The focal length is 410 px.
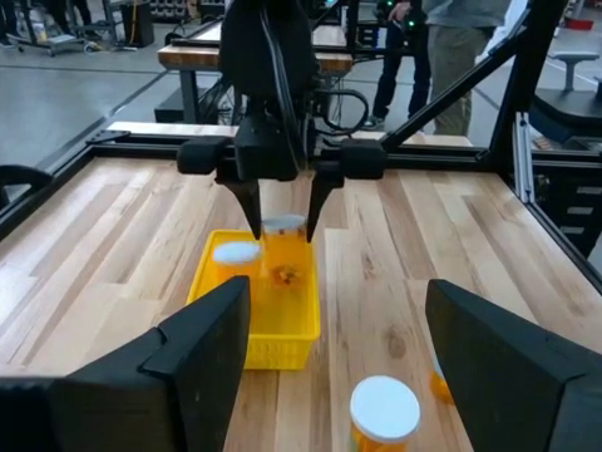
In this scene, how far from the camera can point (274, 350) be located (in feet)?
1.098

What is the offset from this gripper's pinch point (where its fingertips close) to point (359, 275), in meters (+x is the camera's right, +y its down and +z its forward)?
(0.057, 0.038, 0.367)

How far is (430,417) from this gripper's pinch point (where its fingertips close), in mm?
272

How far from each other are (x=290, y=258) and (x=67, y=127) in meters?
3.427

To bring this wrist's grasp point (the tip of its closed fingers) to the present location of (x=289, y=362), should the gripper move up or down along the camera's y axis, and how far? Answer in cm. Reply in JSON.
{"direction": "down", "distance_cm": 9.6}

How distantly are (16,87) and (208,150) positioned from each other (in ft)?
15.634

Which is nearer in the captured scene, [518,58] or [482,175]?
[518,58]

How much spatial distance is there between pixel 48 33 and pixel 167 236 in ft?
18.890

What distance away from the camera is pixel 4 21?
483.4cm

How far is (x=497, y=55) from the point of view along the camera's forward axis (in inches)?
24.47

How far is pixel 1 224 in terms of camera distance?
1.702 ft

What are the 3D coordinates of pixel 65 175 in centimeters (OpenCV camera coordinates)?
(-37.6, -8.1, 65.2)

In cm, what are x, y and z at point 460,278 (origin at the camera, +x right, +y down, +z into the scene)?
(18.9, 6.2, 47.6)

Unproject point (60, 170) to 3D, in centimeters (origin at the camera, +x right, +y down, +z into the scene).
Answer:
(-38.3, -8.9, 65.0)

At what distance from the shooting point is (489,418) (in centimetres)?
7.6

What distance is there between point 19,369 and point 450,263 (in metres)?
0.464

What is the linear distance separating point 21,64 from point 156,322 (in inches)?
224.80

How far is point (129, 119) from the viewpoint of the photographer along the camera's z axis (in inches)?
132.74

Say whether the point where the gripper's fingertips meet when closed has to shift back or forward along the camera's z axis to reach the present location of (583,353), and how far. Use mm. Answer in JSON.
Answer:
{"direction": "back", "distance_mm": 43}

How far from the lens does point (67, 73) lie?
4.540 m

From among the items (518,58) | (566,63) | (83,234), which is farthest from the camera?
(566,63)

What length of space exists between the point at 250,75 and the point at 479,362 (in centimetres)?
23.9

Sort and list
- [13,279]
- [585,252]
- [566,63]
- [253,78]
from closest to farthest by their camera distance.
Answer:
[253,78]
[13,279]
[585,252]
[566,63]

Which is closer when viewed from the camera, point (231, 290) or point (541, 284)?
point (231, 290)

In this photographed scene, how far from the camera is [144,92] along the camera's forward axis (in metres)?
4.027

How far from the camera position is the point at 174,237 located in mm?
531

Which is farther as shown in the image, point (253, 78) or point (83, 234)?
point (83, 234)
